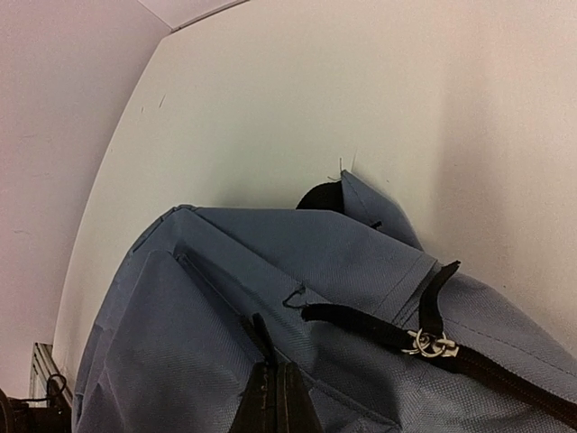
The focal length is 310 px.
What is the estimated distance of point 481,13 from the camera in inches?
7.96

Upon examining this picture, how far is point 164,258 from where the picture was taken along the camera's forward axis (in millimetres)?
200

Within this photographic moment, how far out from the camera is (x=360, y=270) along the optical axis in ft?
0.497

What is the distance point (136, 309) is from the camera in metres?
0.179

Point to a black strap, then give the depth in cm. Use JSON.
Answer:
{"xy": [361, 323], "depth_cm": 11.7}

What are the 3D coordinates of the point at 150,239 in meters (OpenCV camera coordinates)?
(-0.103, 0.017, 0.227)

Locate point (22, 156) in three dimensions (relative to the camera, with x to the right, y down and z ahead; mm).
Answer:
(-457, -107, 409)

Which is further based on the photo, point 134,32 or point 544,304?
point 134,32

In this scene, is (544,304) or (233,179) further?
(233,179)

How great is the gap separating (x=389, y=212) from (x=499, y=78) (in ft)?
0.469

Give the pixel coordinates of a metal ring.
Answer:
[431,342]

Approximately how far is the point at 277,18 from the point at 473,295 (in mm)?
392

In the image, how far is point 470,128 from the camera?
0.190m

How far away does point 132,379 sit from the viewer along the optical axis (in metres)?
0.151

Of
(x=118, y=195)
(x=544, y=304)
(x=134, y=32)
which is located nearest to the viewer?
(x=544, y=304)

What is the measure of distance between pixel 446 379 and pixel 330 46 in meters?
0.305

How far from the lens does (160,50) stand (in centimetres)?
54.4

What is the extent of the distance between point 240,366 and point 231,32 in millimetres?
448

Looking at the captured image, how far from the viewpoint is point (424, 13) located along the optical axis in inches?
9.31
